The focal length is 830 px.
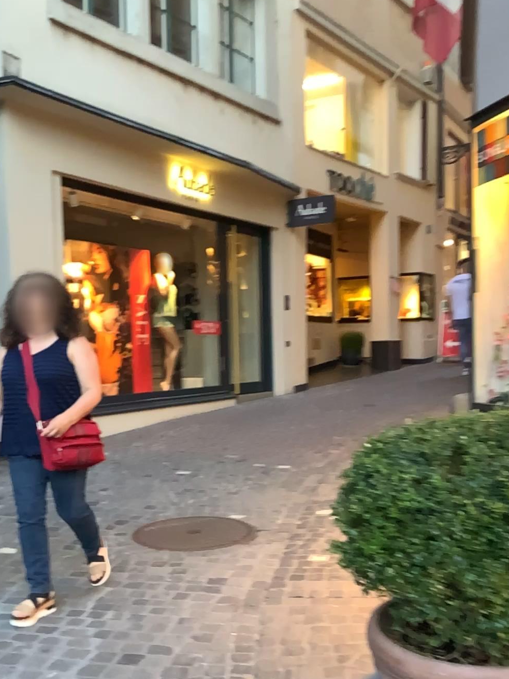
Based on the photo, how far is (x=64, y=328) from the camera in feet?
11.6

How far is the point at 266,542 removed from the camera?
4.55 m

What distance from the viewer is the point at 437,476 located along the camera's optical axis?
1851 mm

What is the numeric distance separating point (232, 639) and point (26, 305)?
1.62 metres

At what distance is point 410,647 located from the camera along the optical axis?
187 cm

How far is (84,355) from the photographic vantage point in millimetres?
3509

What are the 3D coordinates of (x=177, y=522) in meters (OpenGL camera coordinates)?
(-0.46, -1.10, -4.94)

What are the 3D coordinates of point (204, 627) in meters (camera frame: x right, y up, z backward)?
(-0.20, -1.17, -3.31)

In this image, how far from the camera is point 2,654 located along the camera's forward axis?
305cm

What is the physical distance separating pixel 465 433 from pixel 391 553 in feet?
1.36

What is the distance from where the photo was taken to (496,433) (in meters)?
2.03

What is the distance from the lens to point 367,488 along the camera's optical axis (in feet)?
6.38

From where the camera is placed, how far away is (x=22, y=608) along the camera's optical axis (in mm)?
3466

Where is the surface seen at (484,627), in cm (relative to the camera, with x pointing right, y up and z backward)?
(50, -63, -177)
